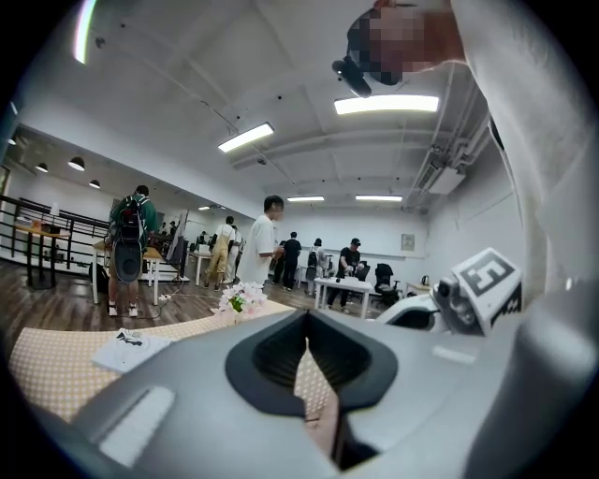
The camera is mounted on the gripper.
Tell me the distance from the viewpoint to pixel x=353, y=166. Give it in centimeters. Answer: 316.6 centimeters
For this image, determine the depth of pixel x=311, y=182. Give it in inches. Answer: 165.6 inches
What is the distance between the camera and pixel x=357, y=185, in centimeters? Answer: 382.1 centimeters
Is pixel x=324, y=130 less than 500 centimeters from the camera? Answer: Yes
